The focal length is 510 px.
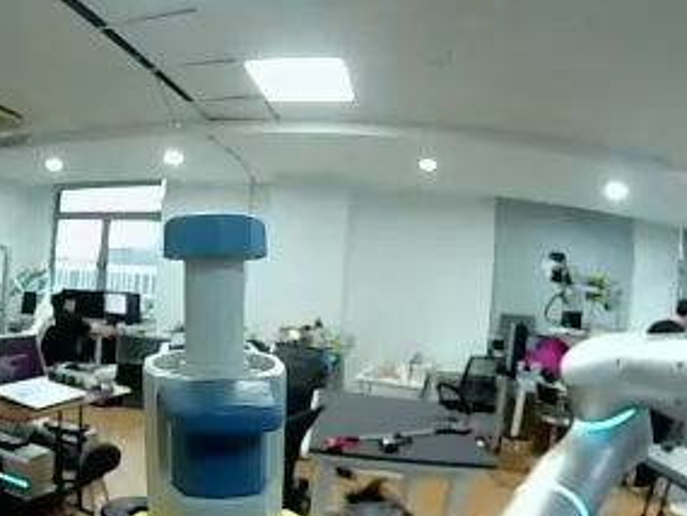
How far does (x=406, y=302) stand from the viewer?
17.094 feet

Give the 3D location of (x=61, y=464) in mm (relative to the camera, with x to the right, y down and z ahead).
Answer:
(-1508, 1124, 2322)

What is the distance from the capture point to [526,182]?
181.66 inches

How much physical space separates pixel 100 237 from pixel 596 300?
5.153 meters

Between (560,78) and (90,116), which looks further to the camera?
(90,116)

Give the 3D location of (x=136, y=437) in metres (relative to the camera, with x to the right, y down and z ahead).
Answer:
(-1.653, 1.463, 3.734)

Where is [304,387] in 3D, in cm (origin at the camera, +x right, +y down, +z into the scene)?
(-22.7, 79.8, 310.9)

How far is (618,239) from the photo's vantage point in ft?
17.045

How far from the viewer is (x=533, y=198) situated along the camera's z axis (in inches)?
202.69

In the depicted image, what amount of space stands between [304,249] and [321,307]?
0.616 metres

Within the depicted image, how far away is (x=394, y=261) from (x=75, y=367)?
3.544 metres

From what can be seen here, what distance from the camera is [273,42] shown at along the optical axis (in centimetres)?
264.6

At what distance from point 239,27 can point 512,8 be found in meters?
1.374

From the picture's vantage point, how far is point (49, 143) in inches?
155.56

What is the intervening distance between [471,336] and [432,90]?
9.201ft

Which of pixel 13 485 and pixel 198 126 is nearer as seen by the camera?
pixel 13 485

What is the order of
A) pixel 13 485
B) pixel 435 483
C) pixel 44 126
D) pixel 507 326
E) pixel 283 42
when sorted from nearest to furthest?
pixel 13 485 < pixel 283 42 < pixel 435 483 < pixel 44 126 < pixel 507 326

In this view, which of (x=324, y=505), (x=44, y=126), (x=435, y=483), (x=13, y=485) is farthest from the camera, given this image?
(x=44, y=126)

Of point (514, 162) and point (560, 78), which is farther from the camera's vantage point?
point (514, 162)

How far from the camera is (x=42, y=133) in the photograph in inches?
154.54

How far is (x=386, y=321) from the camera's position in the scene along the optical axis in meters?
5.184

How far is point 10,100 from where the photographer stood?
3.111m

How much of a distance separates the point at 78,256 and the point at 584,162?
5344 millimetres
